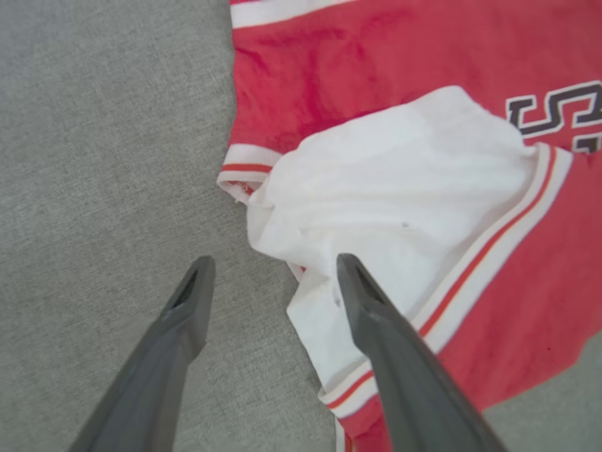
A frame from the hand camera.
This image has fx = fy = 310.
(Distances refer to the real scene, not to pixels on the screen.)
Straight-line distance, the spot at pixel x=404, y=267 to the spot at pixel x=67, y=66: 23.0 cm.
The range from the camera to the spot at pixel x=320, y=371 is 16.2 cm.
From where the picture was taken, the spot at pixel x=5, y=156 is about 16.7 cm away.
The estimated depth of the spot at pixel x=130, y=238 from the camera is 16.6 cm.
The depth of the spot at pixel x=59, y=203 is 16.6 cm.
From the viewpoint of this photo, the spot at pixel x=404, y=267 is 16.6 cm away.
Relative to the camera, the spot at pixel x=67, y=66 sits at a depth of 17.1 cm.
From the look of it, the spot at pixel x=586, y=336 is 18.4 cm from the camera.
